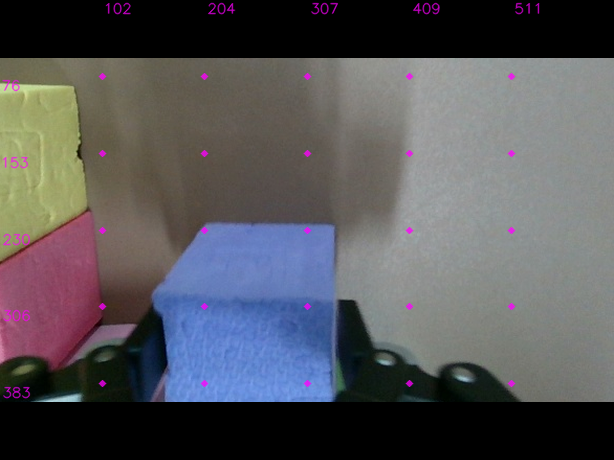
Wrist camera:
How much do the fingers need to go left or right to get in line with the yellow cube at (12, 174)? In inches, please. 3.4 inches to the left
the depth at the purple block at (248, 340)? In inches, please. 4.9 inches
